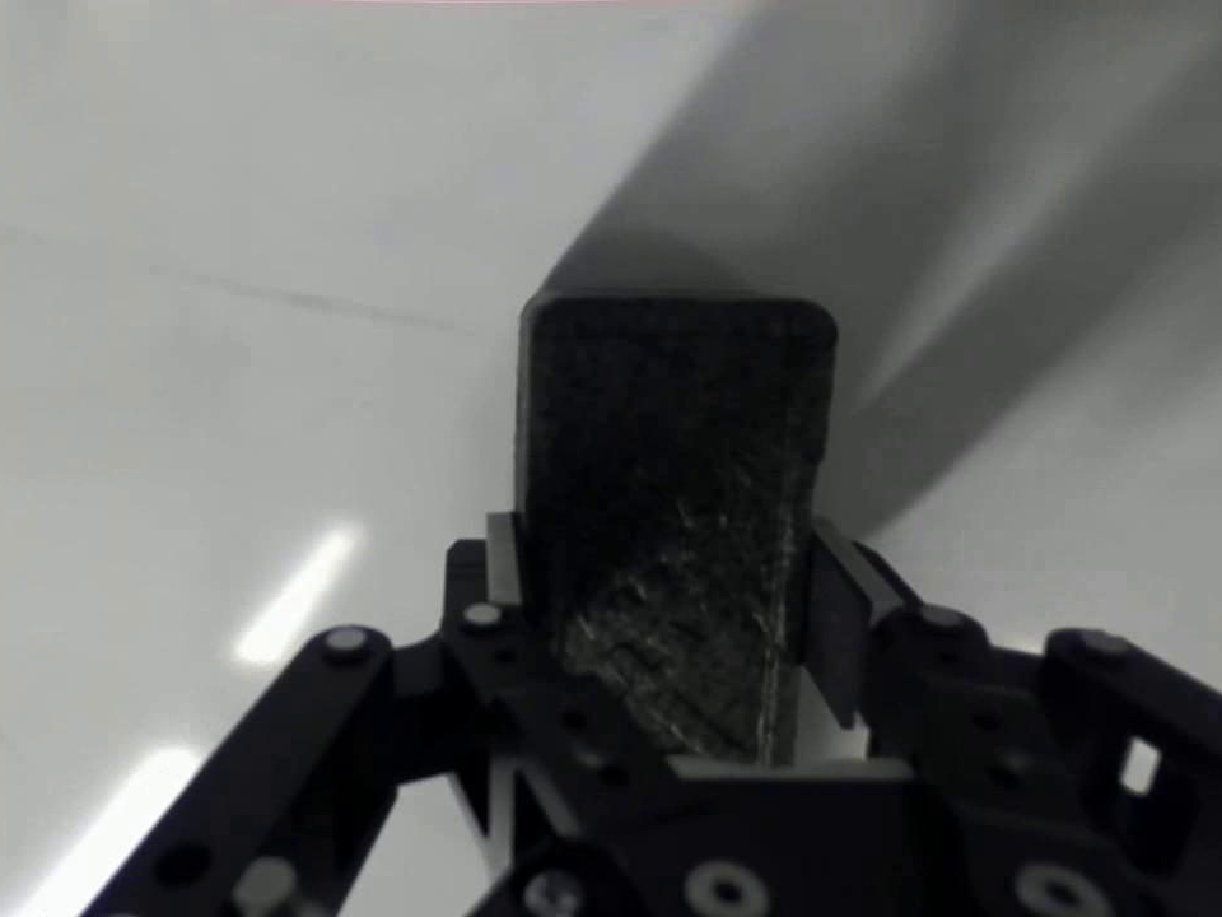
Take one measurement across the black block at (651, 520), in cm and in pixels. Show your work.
True size ≈ 4.9 cm
Opposite edges: (515, 510), (808, 533)
Size in pixels = √((808 − 515)² + (533 − 510)²) = 294 px
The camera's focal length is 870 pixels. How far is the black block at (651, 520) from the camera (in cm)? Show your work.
Distance = focal length × true size / size in pixels = 870 × 4.9 / 294 = 14.5 cm
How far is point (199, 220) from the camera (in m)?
0.162
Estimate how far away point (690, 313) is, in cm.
13.7
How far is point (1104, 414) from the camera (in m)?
0.163
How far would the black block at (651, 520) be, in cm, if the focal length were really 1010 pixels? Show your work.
Distance = focal length × true size / size in pixels = 1010 × 4.9 / 294 = 16.8 cm
